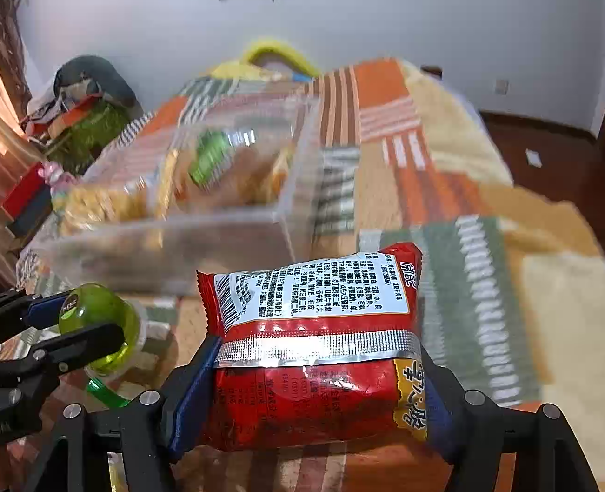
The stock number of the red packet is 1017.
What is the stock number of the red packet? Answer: The red packet's stock number is 1017.
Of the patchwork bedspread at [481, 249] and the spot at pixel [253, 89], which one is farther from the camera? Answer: the spot at pixel [253, 89]
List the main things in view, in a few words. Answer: Gripper, red packet, clear box, patchwork cover, wall socket
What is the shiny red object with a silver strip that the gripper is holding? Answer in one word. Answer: Packet
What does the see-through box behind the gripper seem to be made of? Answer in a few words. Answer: Clear plastic
